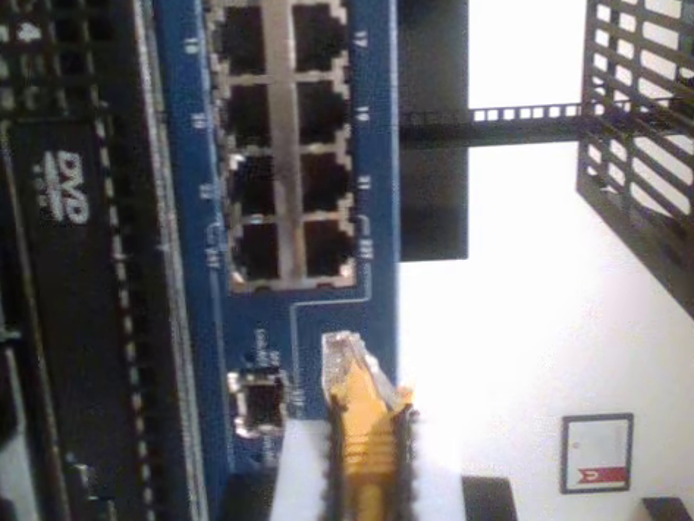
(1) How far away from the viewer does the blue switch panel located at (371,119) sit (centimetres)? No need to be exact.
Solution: Roughly 17 cm.
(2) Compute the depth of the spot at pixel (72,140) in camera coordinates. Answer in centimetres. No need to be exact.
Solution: 16 cm or so.
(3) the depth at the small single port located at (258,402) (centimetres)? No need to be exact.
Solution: The small single port located at (258,402) sits about 19 cm away.
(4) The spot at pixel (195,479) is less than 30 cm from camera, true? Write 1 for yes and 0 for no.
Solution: 1
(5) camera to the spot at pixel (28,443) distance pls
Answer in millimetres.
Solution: 182 mm.
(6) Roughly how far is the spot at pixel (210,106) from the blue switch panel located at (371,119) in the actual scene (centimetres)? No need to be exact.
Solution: Somewhere around 3 cm.
